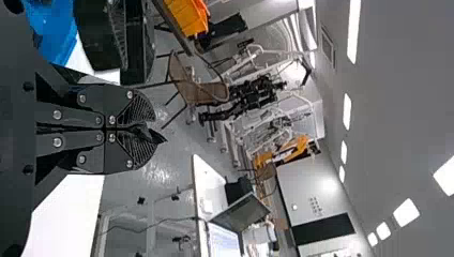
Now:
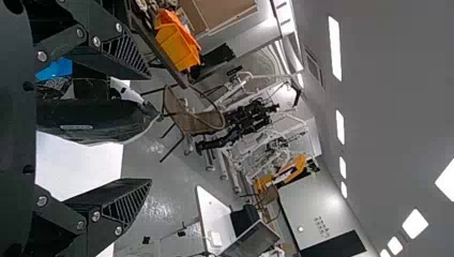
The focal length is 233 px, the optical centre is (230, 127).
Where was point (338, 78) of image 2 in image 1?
[352, 61]
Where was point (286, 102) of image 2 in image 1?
[294, 80]
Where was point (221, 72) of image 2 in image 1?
[231, 43]
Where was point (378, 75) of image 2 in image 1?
[394, 61]
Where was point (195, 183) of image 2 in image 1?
[194, 153]
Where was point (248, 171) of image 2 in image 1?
[249, 147]
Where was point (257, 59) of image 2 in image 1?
[270, 33]
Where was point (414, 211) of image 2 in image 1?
[407, 200]
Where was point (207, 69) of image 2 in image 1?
[217, 38]
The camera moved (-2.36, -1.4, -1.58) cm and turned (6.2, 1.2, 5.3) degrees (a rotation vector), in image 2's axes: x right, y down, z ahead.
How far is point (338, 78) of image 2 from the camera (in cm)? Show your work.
Same point in image 1: (352, 61)
Lens distortion: small
Corrected for the turn = (352, 61) rotated by (-6.2, -1.2, -5.3) degrees = (338, 78)
Parallax in x = 338 − 338 = 0 px, too small to triangulate
Depth by eye ≈ 435.8 cm
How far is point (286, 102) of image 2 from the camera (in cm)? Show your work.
Same point in image 1: (294, 80)
Lens distortion: small
Corrected for the turn = (294, 80) rotated by (-6.2, -1.2, -5.3) degrees = (284, 101)
Parallax in x = 284 − 286 = -2 px, too small to triangulate
Depth by eye ≈ 514.2 cm
